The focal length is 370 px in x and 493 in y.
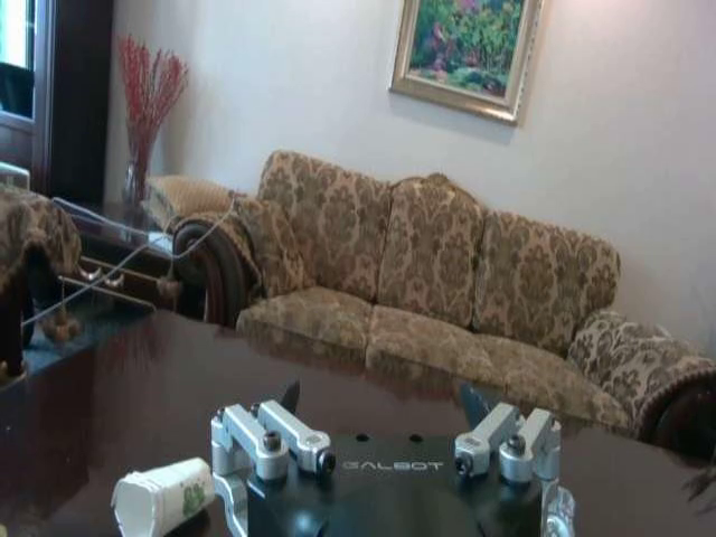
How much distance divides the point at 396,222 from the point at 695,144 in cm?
182.9

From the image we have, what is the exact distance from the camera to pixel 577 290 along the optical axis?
1942mm

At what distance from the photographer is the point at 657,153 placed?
2.165 m

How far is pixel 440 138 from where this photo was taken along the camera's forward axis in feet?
7.378

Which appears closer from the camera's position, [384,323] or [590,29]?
[384,323]

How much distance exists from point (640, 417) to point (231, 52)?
2565mm

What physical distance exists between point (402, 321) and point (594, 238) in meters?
1.173

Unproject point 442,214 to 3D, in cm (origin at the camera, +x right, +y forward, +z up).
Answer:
(43.9, 201.8, 23.6)

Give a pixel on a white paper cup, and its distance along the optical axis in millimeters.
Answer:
(162, 498), 405 millimeters

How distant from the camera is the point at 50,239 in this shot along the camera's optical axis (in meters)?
1.052

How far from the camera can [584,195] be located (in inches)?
87.42

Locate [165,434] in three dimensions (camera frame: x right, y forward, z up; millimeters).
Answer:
(-325, 586, -201)

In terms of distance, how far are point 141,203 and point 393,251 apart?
4.947 feet

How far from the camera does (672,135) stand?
7.047 feet

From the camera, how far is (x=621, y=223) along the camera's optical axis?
2.220m

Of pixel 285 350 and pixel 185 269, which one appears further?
pixel 185 269

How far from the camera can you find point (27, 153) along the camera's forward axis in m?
1.996

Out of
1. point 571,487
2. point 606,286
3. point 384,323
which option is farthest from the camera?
point 606,286
